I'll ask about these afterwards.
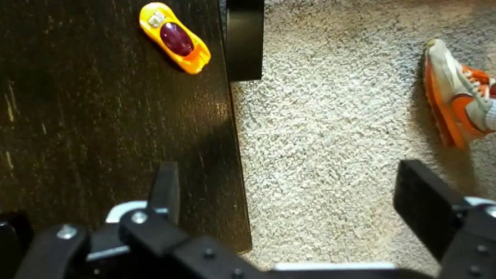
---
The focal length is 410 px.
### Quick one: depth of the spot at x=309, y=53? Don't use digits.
thirty-six inches

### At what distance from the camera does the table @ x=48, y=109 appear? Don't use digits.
thirteen inches

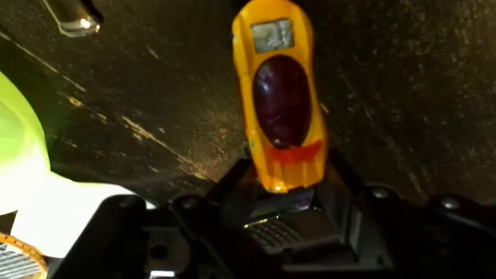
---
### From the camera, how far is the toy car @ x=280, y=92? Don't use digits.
five inches

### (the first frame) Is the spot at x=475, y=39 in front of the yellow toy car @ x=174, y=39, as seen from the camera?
no

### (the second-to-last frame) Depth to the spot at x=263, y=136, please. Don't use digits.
thirty-five inches

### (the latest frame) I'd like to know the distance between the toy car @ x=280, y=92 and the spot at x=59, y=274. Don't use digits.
three inches

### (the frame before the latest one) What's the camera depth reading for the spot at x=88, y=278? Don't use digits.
four inches

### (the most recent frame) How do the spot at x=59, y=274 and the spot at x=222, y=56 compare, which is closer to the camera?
the spot at x=59, y=274

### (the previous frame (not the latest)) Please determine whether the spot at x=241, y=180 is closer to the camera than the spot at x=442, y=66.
yes

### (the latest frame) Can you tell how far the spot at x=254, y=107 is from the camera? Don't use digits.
six inches

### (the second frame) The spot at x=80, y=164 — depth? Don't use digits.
ten inches

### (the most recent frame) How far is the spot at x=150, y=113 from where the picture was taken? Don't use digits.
eight inches

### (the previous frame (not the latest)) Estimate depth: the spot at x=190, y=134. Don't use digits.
fifteen inches

